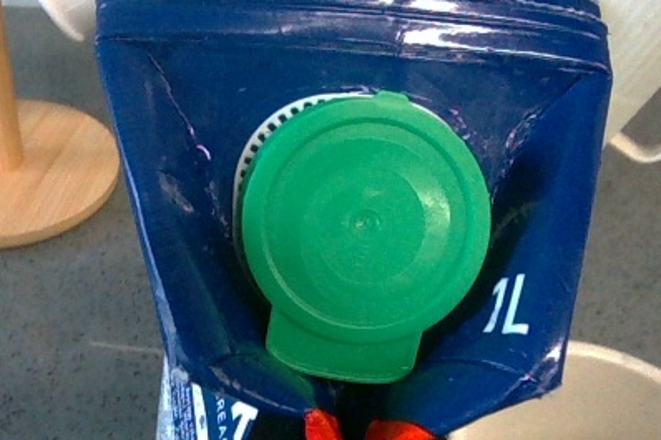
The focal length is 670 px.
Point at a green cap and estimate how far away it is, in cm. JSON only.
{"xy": [366, 231], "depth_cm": 7.6}
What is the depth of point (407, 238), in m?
0.08
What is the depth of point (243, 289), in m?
0.08
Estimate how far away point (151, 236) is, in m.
0.08
